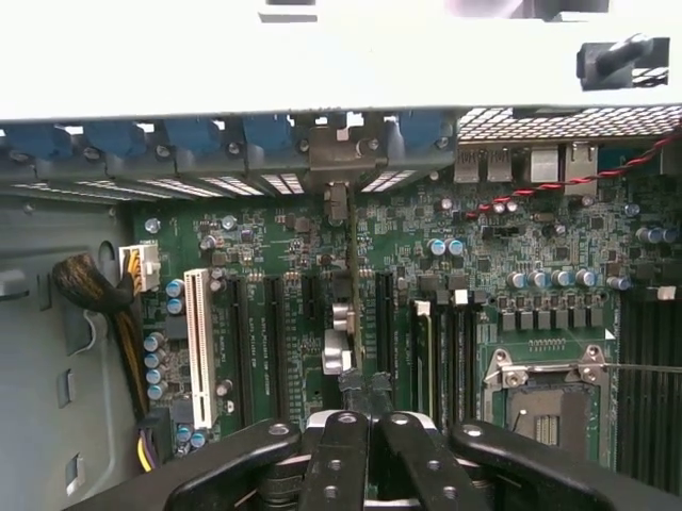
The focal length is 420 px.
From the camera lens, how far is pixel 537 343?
24.4 cm

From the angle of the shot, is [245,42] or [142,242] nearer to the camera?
[245,42]

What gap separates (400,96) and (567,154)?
0.161 metres

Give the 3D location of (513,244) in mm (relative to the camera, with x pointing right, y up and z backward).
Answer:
(99, 9, -238)

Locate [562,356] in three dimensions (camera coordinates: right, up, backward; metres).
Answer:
(0.131, -0.056, -0.245)

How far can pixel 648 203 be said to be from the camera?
9.47 inches

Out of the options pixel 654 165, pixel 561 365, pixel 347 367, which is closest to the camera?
pixel 347 367

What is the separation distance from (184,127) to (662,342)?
282mm

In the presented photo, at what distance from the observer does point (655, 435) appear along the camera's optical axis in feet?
0.822

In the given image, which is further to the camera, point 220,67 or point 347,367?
point 347,367

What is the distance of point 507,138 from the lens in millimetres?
198

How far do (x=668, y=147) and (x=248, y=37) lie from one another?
0.228m

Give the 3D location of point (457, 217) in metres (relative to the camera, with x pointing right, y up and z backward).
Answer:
(0.066, 0.024, -0.235)

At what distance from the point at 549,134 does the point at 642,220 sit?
10.0 cm

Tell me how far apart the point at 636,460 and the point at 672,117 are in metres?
0.203

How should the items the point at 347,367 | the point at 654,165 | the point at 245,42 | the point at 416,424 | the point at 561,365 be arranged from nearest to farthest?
the point at 245,42 < the point at 416,424 < the point at 347,367 < the point at 654,165 < the point at 561,365

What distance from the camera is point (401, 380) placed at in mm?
241

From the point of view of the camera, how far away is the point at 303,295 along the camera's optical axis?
0.234 m

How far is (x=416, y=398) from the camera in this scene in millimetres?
240

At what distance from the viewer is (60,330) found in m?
0.174

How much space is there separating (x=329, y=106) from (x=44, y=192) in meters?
0.125

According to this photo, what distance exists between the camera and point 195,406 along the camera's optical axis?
0.741 ft

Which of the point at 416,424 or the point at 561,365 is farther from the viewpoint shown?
the point at 561,365
